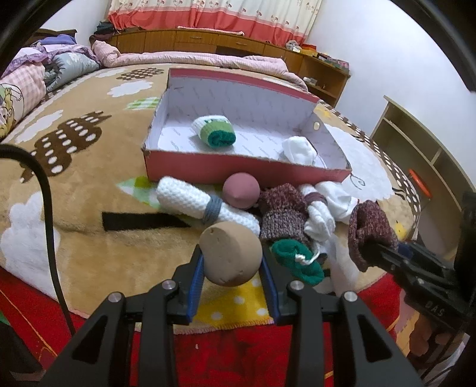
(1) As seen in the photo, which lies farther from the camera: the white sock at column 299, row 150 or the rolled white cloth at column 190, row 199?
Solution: white sock
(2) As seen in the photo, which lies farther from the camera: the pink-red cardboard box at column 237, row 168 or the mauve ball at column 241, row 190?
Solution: pink-red cardboard box
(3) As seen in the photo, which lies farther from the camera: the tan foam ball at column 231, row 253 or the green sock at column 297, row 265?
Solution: green sock
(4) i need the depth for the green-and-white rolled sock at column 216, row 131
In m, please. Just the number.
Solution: 0.222
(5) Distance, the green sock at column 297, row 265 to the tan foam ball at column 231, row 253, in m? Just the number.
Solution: 0.069
